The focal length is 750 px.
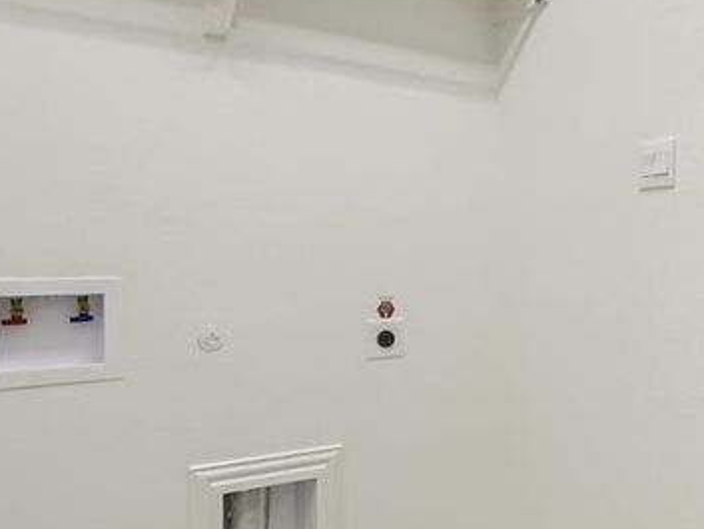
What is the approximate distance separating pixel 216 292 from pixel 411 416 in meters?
0.66

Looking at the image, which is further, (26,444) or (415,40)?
(415,40)

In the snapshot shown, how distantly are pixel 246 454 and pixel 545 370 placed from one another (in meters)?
0.84

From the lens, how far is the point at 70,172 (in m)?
1.87

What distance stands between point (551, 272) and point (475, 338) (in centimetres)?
33

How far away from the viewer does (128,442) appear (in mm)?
1930

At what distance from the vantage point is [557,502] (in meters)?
2.08

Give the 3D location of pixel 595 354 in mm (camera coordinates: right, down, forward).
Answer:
(664, 243, 1938)

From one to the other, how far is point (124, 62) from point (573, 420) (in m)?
1.45

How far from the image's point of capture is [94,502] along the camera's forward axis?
1.90 metres

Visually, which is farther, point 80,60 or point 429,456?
point 429,456

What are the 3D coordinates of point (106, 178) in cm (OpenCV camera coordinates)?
(-53, -20, 190)

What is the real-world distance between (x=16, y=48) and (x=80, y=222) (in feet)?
1.29

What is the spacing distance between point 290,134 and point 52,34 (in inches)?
22.0

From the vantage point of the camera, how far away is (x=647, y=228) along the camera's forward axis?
1.76 metres

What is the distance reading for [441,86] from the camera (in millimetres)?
2247

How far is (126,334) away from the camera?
75.7 inches

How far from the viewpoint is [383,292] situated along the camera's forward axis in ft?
7.13

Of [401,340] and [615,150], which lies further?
[401,340]

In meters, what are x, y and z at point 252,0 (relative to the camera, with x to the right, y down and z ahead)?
(-0.23, -0.68, 2.03)

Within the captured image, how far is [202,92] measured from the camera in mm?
1981
